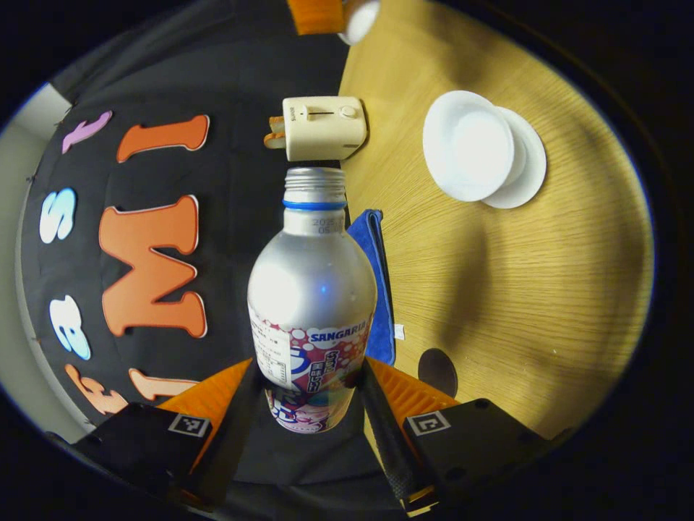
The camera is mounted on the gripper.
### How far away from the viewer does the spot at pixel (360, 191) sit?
approximately 459 mm

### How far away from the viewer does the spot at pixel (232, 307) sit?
approximately 427 mm

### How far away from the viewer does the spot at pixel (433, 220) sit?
approximately 243 mm

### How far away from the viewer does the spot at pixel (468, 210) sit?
approximately 187 mm

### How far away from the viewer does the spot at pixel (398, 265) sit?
approximately 332 mm

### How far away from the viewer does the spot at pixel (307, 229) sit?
approximately 88 mm

